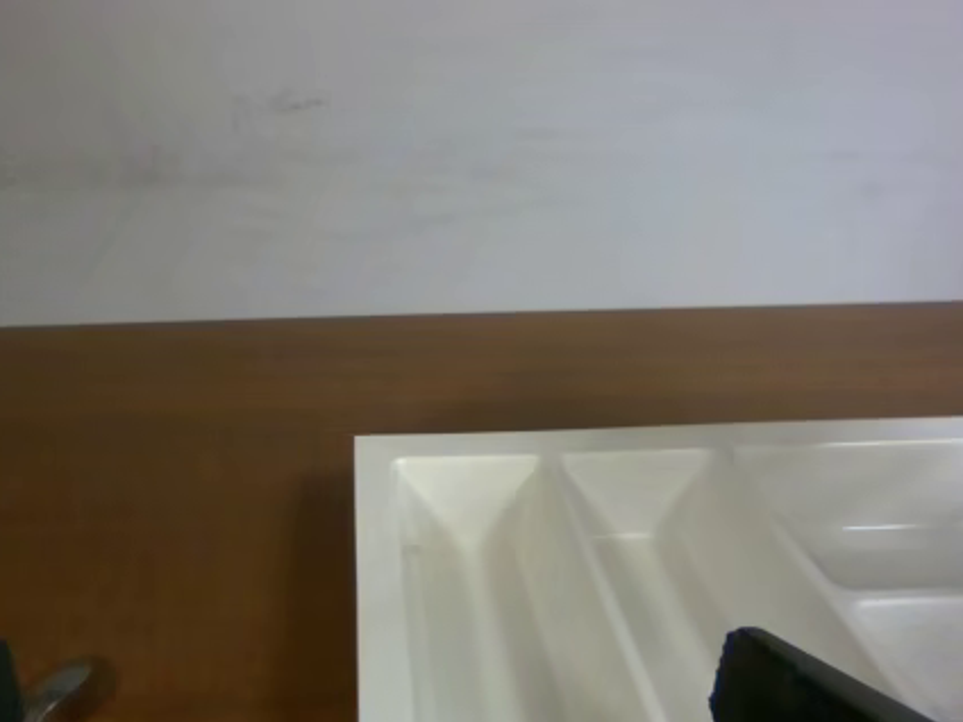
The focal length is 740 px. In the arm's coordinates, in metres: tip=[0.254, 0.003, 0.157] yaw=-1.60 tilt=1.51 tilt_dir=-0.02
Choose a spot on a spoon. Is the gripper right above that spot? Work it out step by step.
Spoon: at (64, 682)
Where the gripper would land: below the image
Offset right in the image ≈ -0.127 m
Offset up in the image ≈ 0.134 m
Image right, in the arm's axes = (cos(yaw), sin(yaw)) = (cos(-1.60), sin(-1.60)) = (-0.029, -1.000)
Image up, in the arm's axes = (-sin(yaw), cos(yaw)) = (1.000, -0.029)
Move = offset right * image right + offset up * image up = -0.127 * (-0.029, -1.000) + 0.134 * (1.000, -0.029) = (0.138, 0.123) m
New position = tip + move = (0.254, 0.003) + (0.138, 0.123) = (0.392, 0.126) m
Distance to move = sqrt(0.138^2 + 0.123^2) = 0.185 m
Lined up (within 0.02 m)? 0.185 >= 0.02, so no
